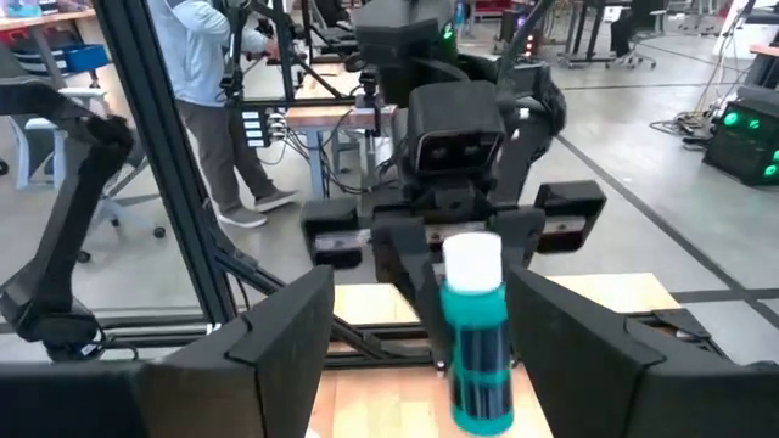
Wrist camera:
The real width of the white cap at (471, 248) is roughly 0.026 m.
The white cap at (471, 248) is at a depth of 0.184 m.
